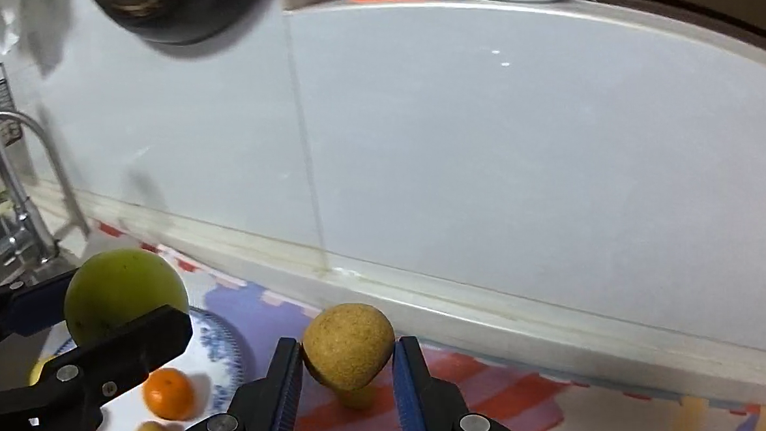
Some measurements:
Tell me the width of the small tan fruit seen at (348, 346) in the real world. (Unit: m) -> 0.027 metres
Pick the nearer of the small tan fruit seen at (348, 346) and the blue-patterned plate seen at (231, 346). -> the small tan fruit
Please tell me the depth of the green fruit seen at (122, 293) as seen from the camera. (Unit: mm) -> 121 millimetres
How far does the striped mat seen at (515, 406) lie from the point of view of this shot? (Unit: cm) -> 25.0 centimetres
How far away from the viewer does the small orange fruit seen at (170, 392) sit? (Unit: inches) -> 10.0 inches
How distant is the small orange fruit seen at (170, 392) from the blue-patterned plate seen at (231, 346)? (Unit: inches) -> 2.8 inches
